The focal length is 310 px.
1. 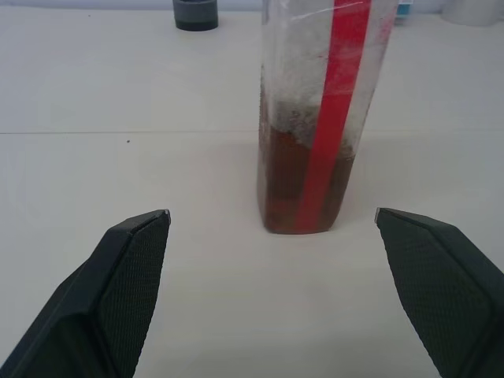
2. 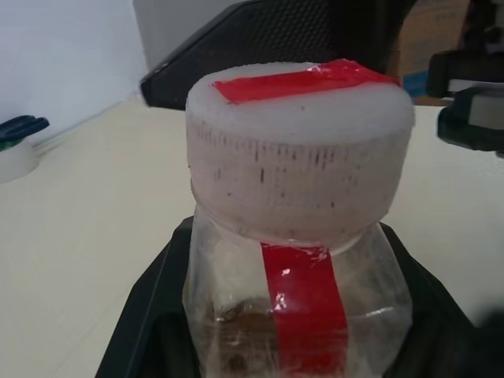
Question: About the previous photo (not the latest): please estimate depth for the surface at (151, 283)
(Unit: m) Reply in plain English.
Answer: The surface at (151, 283) is at a depth of 0.084 m.

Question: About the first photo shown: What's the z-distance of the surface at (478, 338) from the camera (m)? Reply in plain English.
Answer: The camera's distance to the surface at (478, 338) comes out to 0.060 m.

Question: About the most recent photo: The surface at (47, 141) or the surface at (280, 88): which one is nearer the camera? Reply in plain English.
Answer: Checking the surface at (47, 141) against the surface at (280, 88), the one with less depth is the surface at (280, 88).

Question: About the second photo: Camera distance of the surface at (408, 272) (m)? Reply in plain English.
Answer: The surface at (408, 272) appears at a camera distance of 0.067 m.

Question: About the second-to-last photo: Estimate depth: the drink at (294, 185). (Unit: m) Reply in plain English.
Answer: The drink at (294, 185) appears at a camera distance of 0.160 m.

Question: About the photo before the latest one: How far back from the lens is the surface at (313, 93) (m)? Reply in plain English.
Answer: Along the camera's viewing axis, the surface at (313, 93) is 0.130 m out.

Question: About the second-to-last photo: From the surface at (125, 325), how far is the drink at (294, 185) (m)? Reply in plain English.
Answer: The segment joining the surface at (125, 325) and the drink at (294, 185) has a length of 0.110 m.

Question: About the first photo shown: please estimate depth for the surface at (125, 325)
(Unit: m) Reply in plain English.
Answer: The depth at the surface at (125, 325) is 0.067 m.

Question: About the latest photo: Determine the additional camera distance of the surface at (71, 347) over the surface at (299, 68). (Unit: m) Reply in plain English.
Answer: The depth offset of the surface at (71, 347) relative to the surface at (299, 68) is 0.169 m.

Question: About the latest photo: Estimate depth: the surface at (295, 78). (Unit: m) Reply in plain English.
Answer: From the lens, the surface at (295, 78) is about 0.064 m away.

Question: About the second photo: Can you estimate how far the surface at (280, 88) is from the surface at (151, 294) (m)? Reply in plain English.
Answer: A string stretched from the surface at (151, 294) to the surface at (280, 88) would measure 0.050 m.

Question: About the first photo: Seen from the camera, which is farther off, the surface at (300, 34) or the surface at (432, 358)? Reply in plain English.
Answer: Of the surface at (300, 34) and the surface at (432, 358), the more distant from the viewpoint is the surface at (300, 34).

